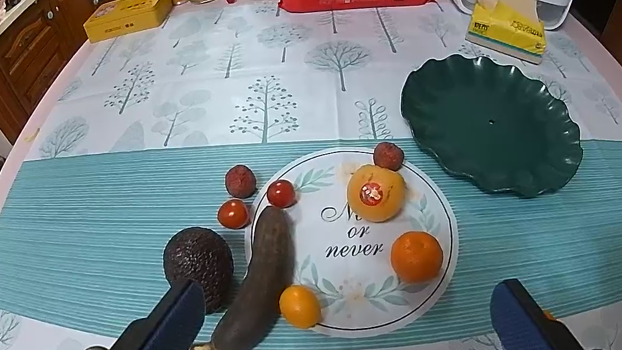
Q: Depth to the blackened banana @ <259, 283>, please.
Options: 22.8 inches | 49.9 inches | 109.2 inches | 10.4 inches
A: 10.4 inches
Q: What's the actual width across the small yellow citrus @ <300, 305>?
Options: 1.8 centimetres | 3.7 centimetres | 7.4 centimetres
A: 3.7 centimetres
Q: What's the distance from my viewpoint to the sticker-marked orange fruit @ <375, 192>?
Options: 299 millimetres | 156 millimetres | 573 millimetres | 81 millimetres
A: 299 millimetres
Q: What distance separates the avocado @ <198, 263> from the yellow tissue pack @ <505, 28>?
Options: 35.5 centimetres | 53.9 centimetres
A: 53.9 centimetres
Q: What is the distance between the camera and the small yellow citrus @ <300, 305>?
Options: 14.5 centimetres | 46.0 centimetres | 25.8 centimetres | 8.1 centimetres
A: 25.8 centimetres
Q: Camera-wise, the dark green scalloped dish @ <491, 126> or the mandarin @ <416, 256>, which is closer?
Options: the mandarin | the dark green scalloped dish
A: the mandarin
